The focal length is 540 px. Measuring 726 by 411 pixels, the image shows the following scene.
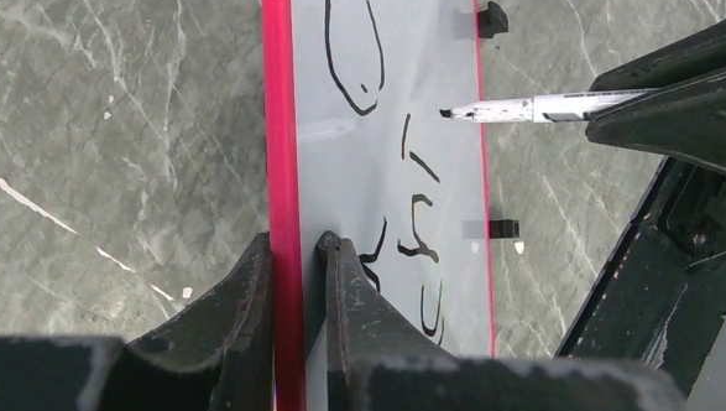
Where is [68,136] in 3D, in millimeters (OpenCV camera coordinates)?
(-180, -42, 313)

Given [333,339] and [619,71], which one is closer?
[333,339]

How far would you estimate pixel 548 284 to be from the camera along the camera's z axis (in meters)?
0.42

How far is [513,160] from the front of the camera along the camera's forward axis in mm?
415

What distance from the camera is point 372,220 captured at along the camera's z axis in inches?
6.84

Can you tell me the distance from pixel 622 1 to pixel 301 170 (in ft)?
1.41

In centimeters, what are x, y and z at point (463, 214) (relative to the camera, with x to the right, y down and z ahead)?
(5.3, 0.5, 28.9)

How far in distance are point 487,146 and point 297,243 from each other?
30.9 centimetres

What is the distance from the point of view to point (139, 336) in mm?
325

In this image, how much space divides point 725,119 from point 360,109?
0.11 m

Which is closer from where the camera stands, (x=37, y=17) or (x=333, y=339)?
(x=333, y=339)

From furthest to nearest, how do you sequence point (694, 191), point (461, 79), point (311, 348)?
1. point (694, 191)
2. point (461, 79)
3. point (311, 348)

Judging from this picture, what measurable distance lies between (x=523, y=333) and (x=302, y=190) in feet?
1.08

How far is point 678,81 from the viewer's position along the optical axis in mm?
180

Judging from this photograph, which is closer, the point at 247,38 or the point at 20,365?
the point at 20,365

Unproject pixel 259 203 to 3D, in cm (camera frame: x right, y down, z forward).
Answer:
(-6.9, -0.1, 35.1)

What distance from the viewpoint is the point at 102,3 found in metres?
0.32

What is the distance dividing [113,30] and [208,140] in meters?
0.09

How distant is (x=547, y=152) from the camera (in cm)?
42.5

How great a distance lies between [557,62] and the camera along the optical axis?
0.43 m

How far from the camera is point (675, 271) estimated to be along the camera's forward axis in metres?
0.46

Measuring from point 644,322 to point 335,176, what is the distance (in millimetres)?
394

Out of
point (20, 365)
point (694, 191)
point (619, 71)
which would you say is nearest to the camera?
point (20, 365)
